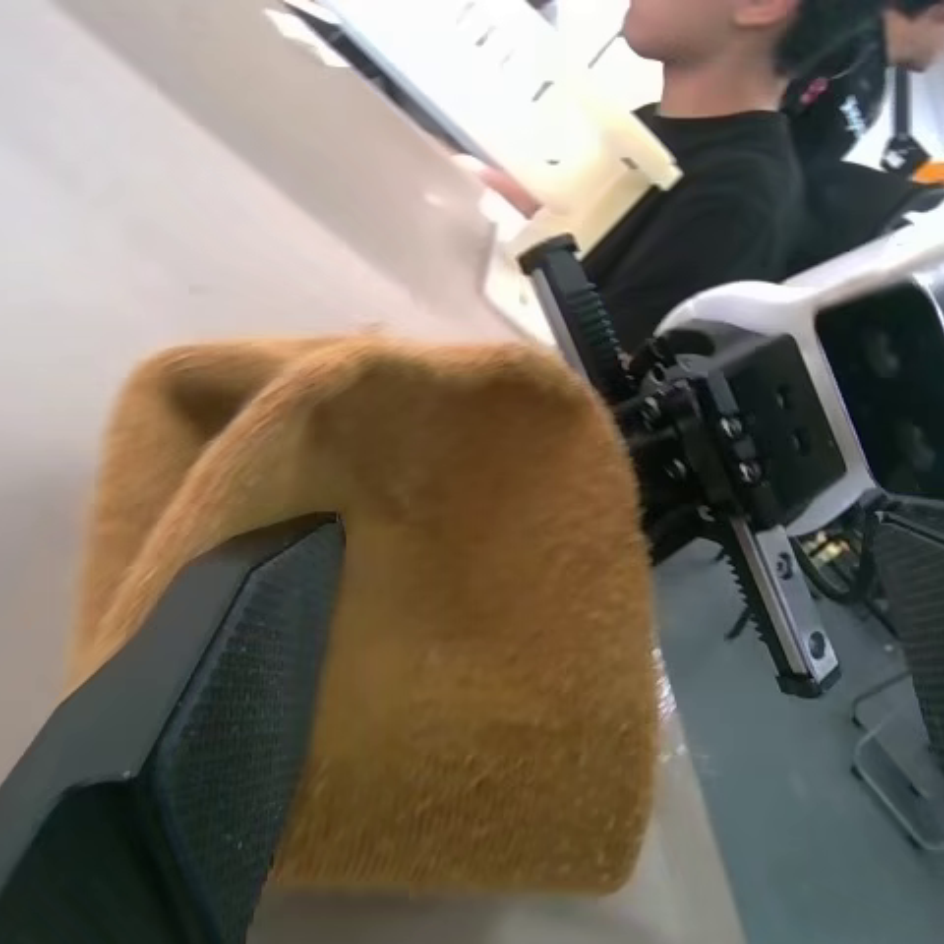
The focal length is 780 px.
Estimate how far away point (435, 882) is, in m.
0.10
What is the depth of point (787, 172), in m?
0.88
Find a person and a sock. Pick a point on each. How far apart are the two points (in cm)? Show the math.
Person: at (732, 177), depth ≈ 86.1 cm
Sock: at (437, 669), depth ≈ 11.2 cm
Difference across the image ≈ 43.0 cm
Depth difference = 86.1 - 11.2 = 74.9 cm
Straight-line distance = √(difference across the image² + depth difference²) = √(43.0² + 74.9²) = 86.4 cm
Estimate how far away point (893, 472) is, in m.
0.15
